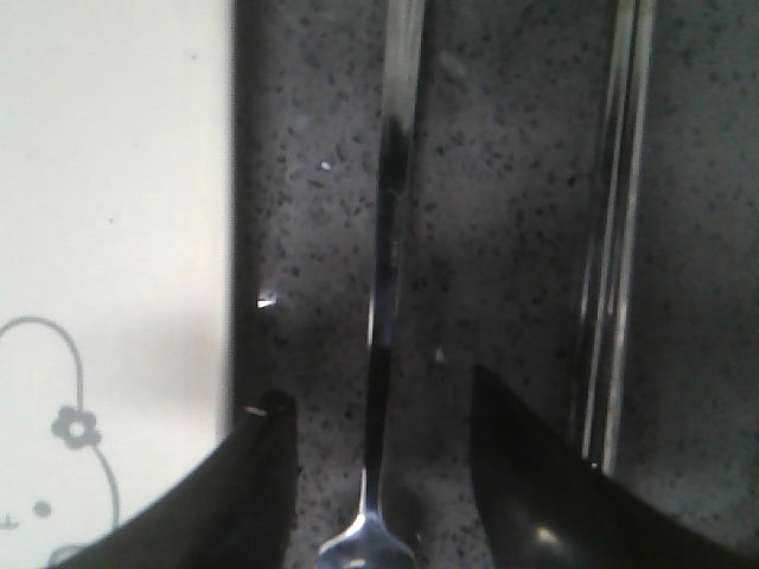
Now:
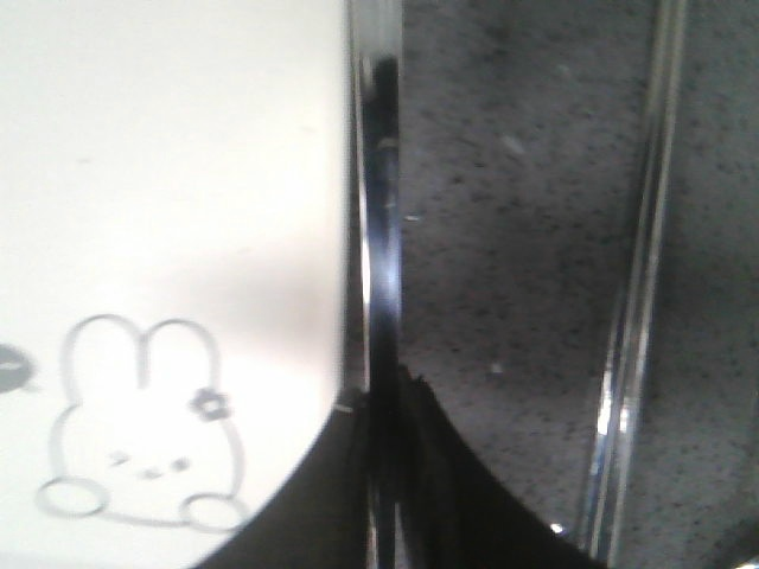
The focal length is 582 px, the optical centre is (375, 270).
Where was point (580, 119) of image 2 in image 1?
[530, 24]
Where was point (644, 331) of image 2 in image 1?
[623, 297]
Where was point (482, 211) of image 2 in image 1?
[410, 153]
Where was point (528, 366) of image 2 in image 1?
[481, 350]
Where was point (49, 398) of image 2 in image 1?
out of view
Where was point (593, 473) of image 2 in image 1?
hidden
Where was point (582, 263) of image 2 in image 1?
[543, 215]
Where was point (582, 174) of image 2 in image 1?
[537, 98]
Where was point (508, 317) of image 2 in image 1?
[452, 288]
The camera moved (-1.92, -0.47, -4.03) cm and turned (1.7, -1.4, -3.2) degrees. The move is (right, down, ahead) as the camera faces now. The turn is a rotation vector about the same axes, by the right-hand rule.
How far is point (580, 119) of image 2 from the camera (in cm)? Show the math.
Same point in image 1: (530, 24)
Lens distortion: small
Without the rotation = (530, 24) rotated by (-1.7, 1.4, 3.2) degrees = (556, 52)
Shift in y = 52 - 119 = -67 px
Pixels from centre = 52 - 270 = -218 px
Depth = (focal length * move down - pixels from centre * move ahead) / shift = (582 * (-0.47) - (-218) * (-4.03)) / (-67) = (-273.54 - 878.54) / (-67) = -1152.08 / (-67) = 17.2 cm
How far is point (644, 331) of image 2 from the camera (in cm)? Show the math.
Same point in image 1: (623, 297)
Lens distortion: small
Without the rotation = (623, 297) rotated by (-1.7, 1.4, 3.2) degrees = (638, 329)
Shift in x = 638 - 644 = -6 px, too small to triangulate
Depth by eye: about 18.1 cm
